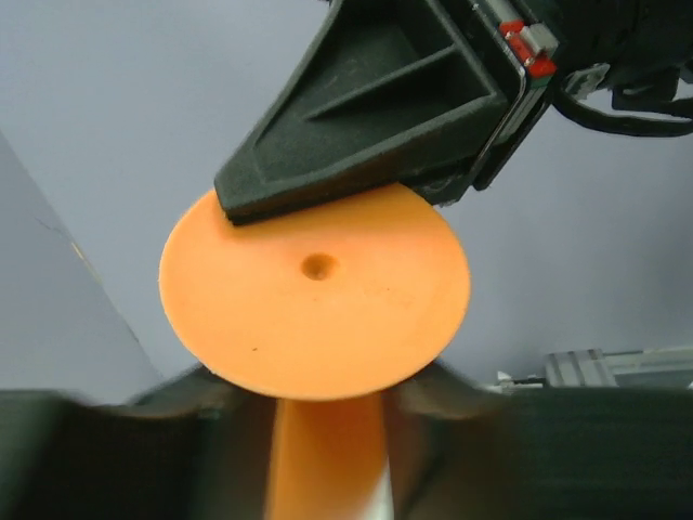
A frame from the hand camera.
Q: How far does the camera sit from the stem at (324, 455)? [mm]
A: about 116mm
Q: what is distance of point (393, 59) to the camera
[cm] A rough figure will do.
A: about 13cm
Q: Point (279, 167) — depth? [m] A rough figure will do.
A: about 0.11m
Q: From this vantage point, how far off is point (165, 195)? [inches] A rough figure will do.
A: about 26in
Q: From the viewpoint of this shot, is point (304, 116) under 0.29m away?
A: yes
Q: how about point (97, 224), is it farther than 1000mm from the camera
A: no
